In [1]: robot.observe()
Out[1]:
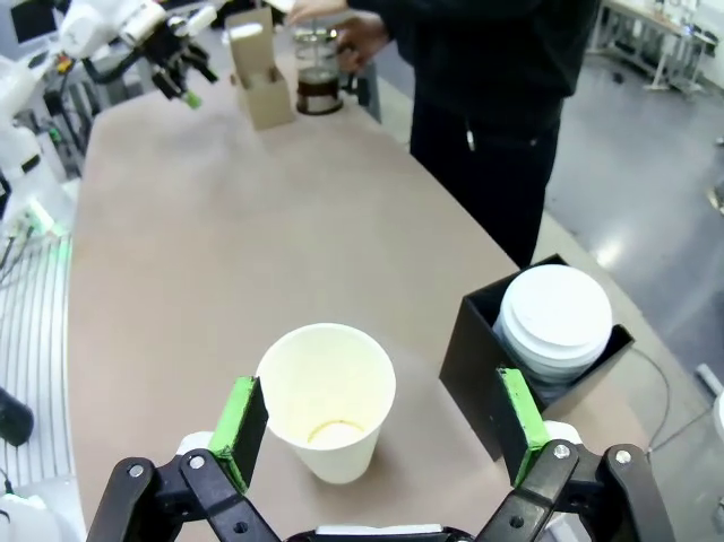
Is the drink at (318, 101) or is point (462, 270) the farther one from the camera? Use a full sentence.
Between the drink at (318, 101) and point (462, 270), the more distant from the lens is the drink at (318, 101).
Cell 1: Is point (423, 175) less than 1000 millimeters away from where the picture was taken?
yes
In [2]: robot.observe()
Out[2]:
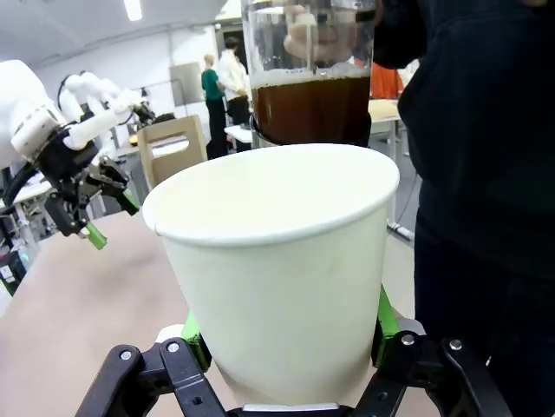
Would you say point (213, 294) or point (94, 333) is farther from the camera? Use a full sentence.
Between point (213, 294) and point (94, 333), the object deeper in the scene is point (94, 333).
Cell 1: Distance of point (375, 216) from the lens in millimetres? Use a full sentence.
Looking through the camera, point (375, 216) is about 591 millimeters away.
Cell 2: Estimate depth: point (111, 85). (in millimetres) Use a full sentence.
Point (111, 85) appears at a camera distance of 2077 millimeters.
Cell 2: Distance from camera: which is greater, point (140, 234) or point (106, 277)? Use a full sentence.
When point (140, 234) and point (106, 277) are compared by camera distance, the farther is point (140, 234).
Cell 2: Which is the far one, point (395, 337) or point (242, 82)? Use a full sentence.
Looking at point (395, 337) and point (242, 82), the one further back is point (242, 82).
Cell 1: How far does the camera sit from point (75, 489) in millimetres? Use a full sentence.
Relative to the camera, point (75, 489) sits at a depth of 454 millimeters.
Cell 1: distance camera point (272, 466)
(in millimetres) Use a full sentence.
Along the camera's viewing axis, point (272, 466) is 367 millimeters out.
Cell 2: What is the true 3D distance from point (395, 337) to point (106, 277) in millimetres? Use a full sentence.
The Euclidean distance from point (395, 337) to point (106, 277) measures 524 millimeters.
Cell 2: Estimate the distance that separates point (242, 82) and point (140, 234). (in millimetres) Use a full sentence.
The distance of point (242, 82) from point (140, 234) is about 3756 millimeters.
